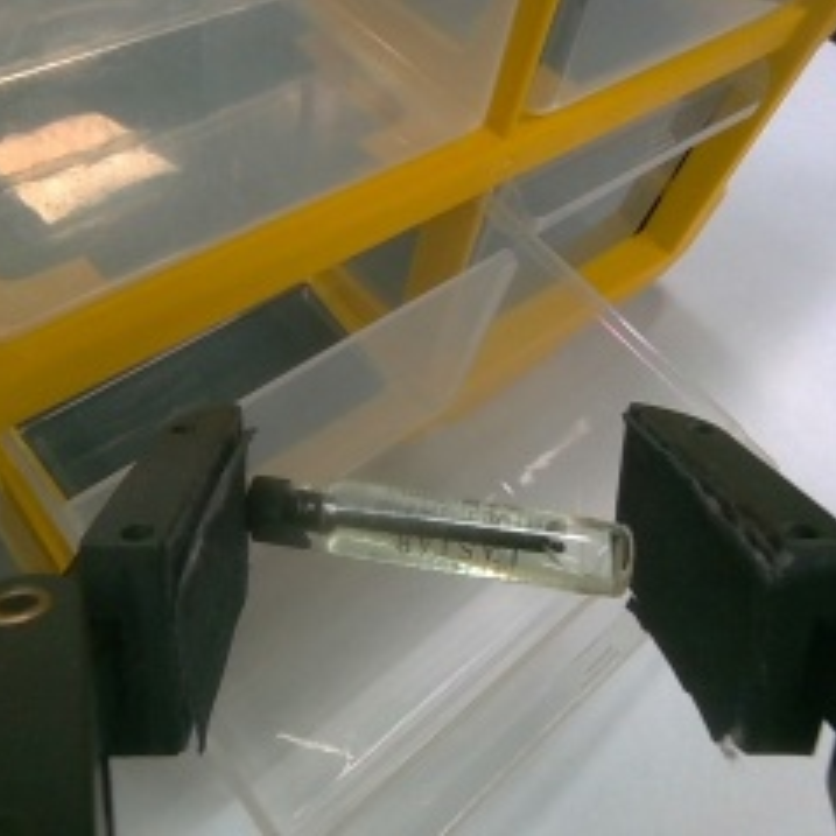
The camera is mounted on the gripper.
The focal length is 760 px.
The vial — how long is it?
0.044 m
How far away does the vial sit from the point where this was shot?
0.090 m
